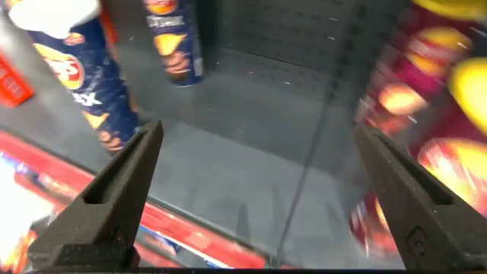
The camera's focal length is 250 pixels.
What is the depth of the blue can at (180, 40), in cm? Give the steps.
Physical span: about 7.3 cm
Edge pixels: (155, 44), (199, 38)
Span in pixels = sqrt((199 - 155)^2 + (44 - 38)^2) = 44 px
Depth = focal length * physical span / span in pixels = 250 * 7.3 / 44 = 41.5 cm
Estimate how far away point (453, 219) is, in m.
0.07
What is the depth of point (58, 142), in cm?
38.1
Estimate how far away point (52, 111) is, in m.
0.42
